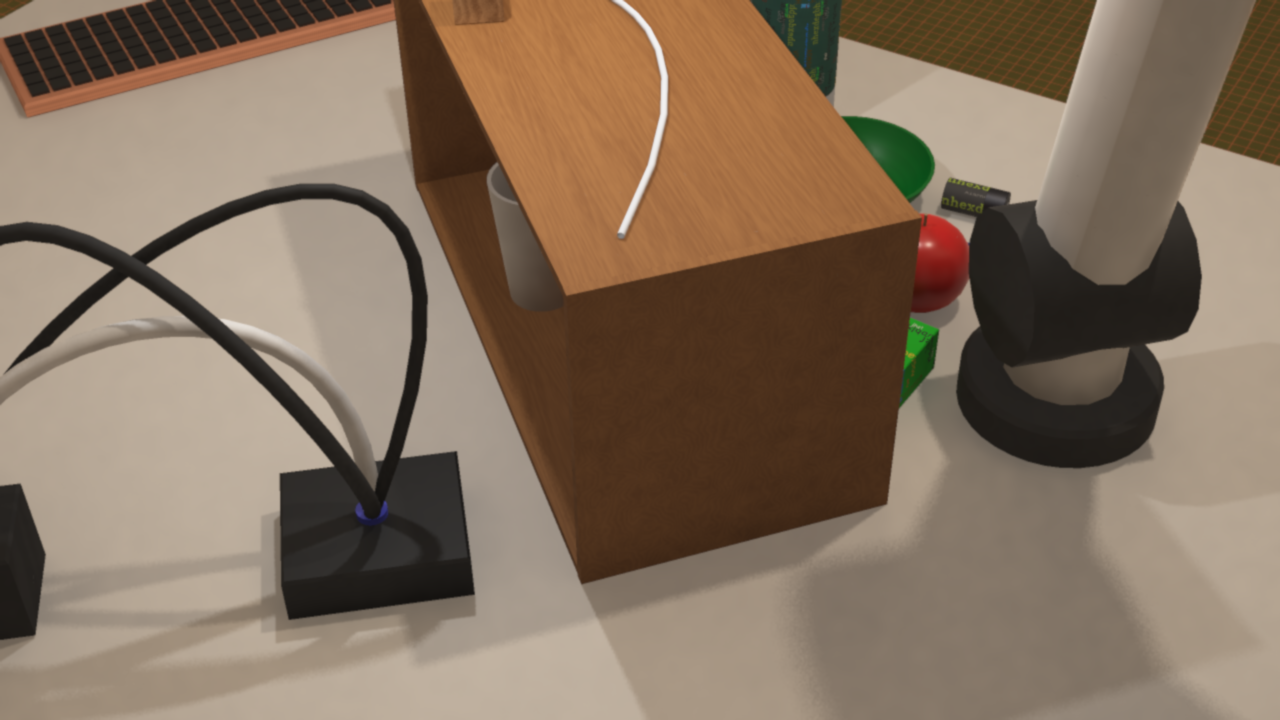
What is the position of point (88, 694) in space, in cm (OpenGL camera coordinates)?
(-33.0, -20.0, -101.3)

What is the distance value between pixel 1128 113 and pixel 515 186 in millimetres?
355

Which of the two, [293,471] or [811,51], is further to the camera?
[811,51]

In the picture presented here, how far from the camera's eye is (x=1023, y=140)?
144.8 centimetres

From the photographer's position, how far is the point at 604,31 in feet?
3.716

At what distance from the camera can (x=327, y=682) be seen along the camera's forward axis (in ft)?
3.339

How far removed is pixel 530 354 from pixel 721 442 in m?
0.243

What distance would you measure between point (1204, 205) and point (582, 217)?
634 mm

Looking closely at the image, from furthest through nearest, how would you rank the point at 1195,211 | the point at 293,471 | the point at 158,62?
1. the point at 158,62
2. the point at 1195,211
3. the point at 293,471

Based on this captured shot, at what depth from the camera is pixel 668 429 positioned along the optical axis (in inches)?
39.82

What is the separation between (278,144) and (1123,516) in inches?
30.34

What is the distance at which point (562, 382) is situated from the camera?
1209 mm

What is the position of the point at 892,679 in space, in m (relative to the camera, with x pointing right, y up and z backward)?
(0.151, -0.191, -1.015)

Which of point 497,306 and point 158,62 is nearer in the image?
point 497,306

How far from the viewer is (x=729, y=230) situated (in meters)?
0.964

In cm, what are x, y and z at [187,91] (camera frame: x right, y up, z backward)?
(-40.6, 24.1, -152.1)

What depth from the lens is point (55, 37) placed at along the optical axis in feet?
5.125

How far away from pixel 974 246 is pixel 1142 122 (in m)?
0.198

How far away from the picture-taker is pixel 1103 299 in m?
1.072

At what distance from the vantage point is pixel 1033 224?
107.7cm

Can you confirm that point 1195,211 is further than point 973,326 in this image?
Yes

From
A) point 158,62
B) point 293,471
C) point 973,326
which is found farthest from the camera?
point 158,62

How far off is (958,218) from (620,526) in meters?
0.466
